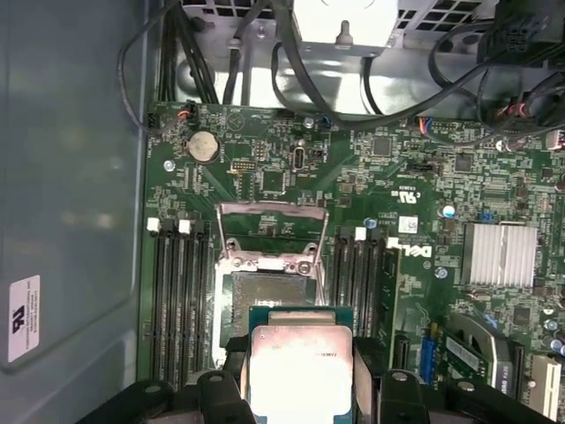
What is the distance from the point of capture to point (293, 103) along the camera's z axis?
25.3 cm

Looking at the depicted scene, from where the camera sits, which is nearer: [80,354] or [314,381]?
[314,381]

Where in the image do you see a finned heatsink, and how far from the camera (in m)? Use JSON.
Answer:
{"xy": [501, 254], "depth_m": 0.236}

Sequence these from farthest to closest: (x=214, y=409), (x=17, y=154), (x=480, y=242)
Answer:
1. (x=480, y=242)
2. (x=17, y=154)
3. (x=214, y=409)

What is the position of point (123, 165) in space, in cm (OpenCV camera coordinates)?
(-9.8, -3.1, 21.4)

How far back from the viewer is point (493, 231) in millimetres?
236

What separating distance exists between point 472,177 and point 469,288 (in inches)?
3.10

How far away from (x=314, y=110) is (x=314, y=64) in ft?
0.124

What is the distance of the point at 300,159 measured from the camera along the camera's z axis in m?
0.231

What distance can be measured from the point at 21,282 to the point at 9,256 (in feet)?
0.044

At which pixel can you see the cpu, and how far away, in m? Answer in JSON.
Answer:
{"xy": [300, 367], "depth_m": 0.141}

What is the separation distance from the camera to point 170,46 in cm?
25.4

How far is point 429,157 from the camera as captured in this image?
0.242 metres

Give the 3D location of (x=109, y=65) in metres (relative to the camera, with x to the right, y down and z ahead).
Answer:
(-0.094, -0.081, 0.187)

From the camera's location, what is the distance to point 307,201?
24.6 centimetres

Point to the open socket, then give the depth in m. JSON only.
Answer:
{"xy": [265, 297], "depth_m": 0.243}

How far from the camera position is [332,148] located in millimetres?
244

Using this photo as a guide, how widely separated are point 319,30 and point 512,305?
0.753ft

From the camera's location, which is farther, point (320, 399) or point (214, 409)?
point (320, 399)

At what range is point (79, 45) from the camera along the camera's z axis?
157 millimetres
